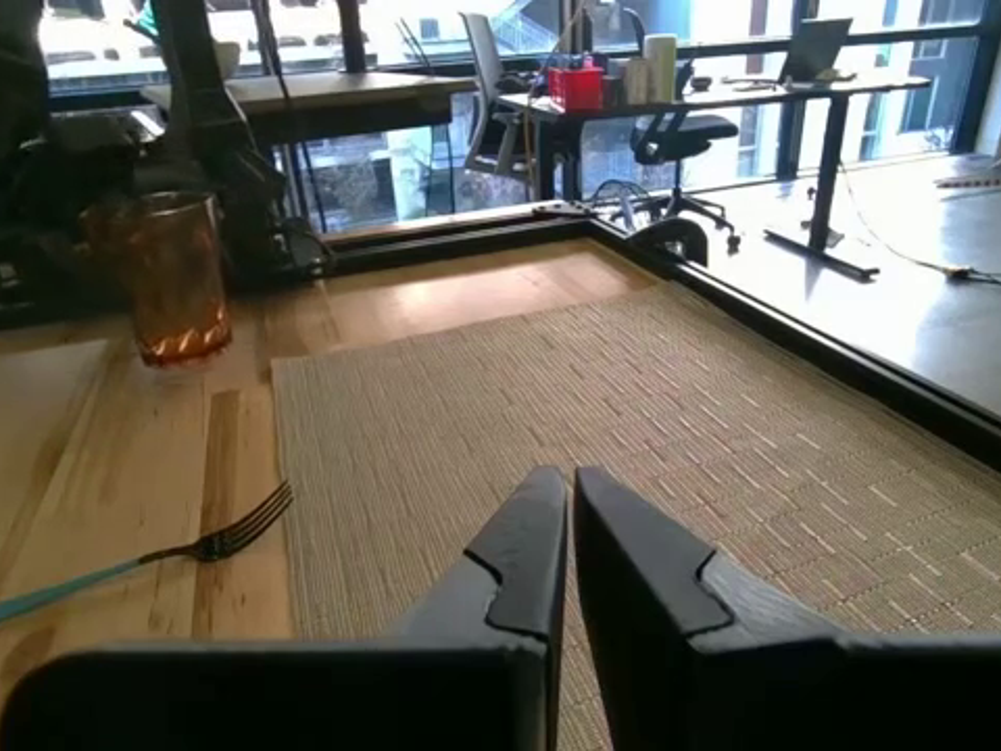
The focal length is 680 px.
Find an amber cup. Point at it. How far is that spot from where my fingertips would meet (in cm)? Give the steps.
Where the fingertips would meet: at (574, 495), depth: about 10.9 cm
Amber cup: at (153, 236), depth: about 47.8 cm
Ahead = object depth - fingertip depth = 47.8 - 10.9 = 36.9 cm
Right of the fingertips: about -26.1 cm
Down from the fingertips: about -11.9 cm
Total distance = sqrt(ahead^2 + right^2 + down^2) = sqrt(36.9^2 + (-26.1)^2 + (-11.9)^2) = 46.7 cm
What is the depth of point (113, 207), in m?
0.488
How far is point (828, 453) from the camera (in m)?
0.387
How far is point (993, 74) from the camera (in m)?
4.012
